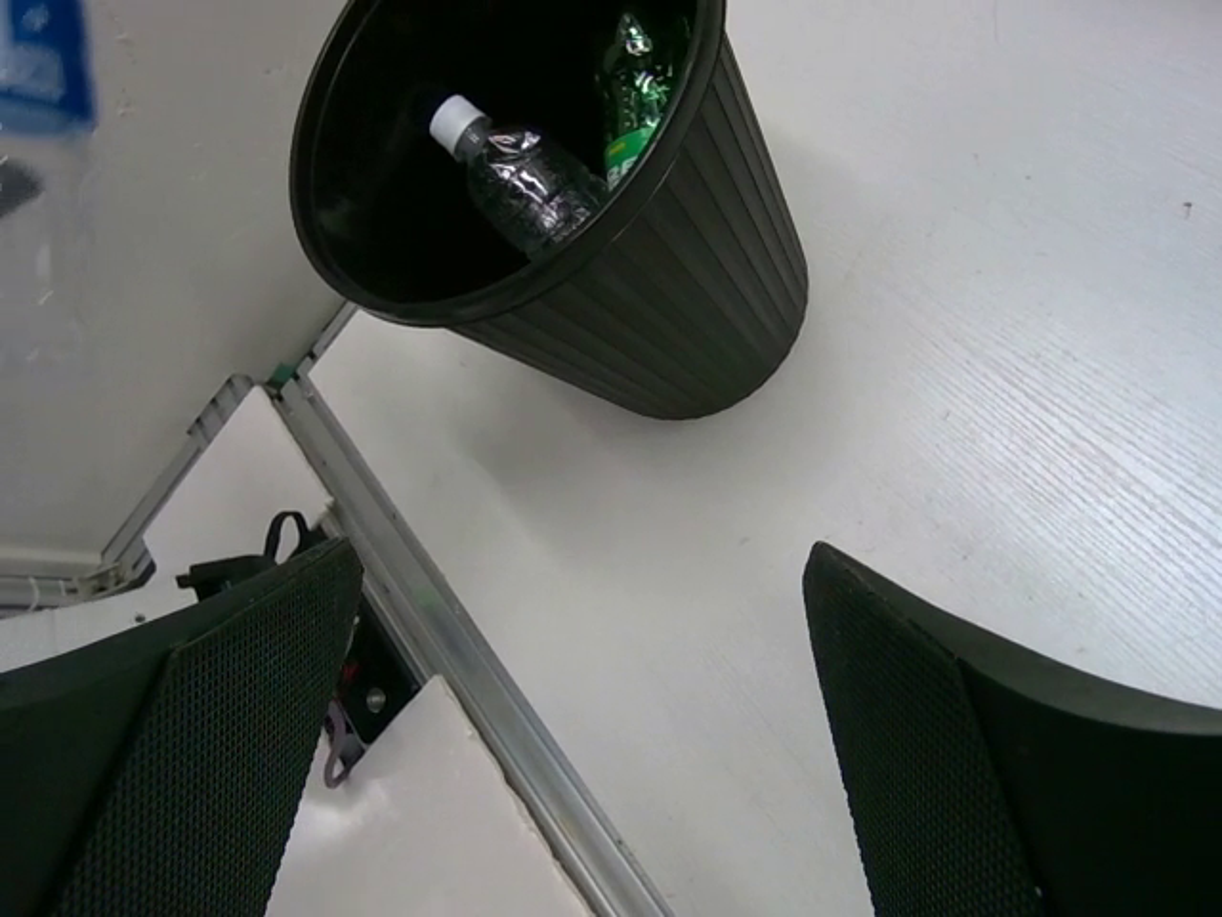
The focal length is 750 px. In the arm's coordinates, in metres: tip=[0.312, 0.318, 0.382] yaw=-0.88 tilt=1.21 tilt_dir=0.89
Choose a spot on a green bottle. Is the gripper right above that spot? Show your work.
Green bottle: pixel (638, 75)
Spot straight below the gripper: (876, 641)
Offset right in the image: about -0.068 m
Offset up in the image: about 0.287 m
Image right, in the arm's axes = (cos(yaw), sin(yaw)) = (cos(-0.88), sin(-0.88)) = (0.637, -0.771)
Image up, in the arm's axes = (-sin(yaw), cos(yaw)) = (0.771, 0.637)
Move = offset right * image right + offset up * image up = -0.068 * (0.637, -0.771) + 0.287 * (0.771, 0.637) = (0.178, 0.235) m
New position = tip + move = (0.312, 0.318) + (0.178, 0.235) = (0.490, 0.553) m
Length of the move = sqrt(0.178^2 + 0.235^2) = 0.295 m
Lined up (within 0.02 m)? 0.295 >= 0.02, so no
